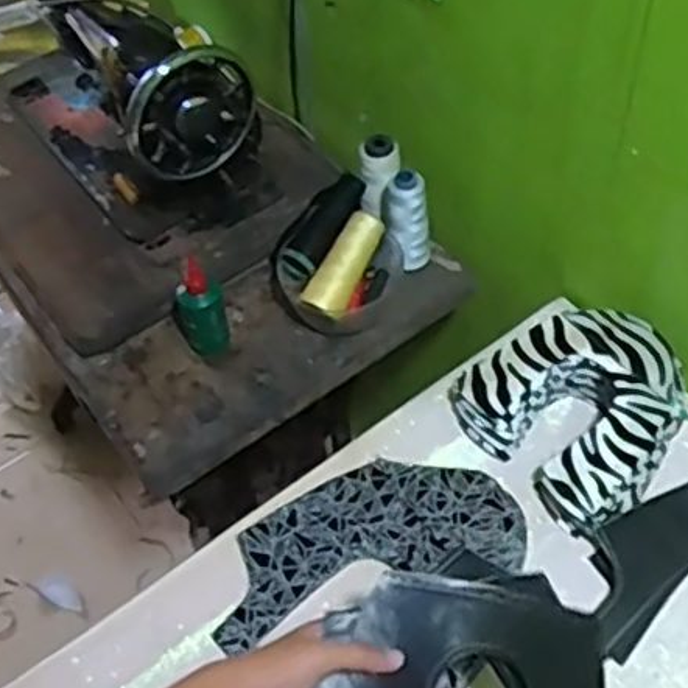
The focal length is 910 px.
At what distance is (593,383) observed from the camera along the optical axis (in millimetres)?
788

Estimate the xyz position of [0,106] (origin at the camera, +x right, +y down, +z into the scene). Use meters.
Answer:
(-0.448, -0.310, 1.156)

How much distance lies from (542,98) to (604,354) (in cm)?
22.5

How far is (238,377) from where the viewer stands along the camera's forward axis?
89.0cm

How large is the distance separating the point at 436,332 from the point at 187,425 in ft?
1.493

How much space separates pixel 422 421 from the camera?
0.828 meters

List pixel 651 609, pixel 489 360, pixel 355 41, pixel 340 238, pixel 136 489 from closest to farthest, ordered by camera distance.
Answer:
1. pixel 651 609
2. pixel 489 360
3. pixel 340 238
4. pixel 355 41
5. pixel 136 489

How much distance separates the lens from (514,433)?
0.790 metres

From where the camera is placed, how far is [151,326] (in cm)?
92.0

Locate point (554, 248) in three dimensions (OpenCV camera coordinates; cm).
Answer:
(20.6, -9.5, 90.0)

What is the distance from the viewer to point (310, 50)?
3.387ft

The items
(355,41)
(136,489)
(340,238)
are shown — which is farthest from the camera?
(136,489)

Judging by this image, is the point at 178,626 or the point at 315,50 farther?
the point at 315,50

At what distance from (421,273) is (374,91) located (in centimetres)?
22.7

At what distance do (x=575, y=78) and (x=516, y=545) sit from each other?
37.4cm

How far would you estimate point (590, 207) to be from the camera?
2.687ft

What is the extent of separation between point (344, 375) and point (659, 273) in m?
0.305

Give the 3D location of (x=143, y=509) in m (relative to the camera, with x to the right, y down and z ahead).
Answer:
(-0.346, 0.284, 1.599)

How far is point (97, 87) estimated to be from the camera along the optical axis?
3.676 ft

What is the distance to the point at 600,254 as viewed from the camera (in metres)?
0.848

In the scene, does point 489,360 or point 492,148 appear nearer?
point 489,360

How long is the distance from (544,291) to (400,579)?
1.430 ft

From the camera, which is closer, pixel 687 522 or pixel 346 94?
pixel 687 522
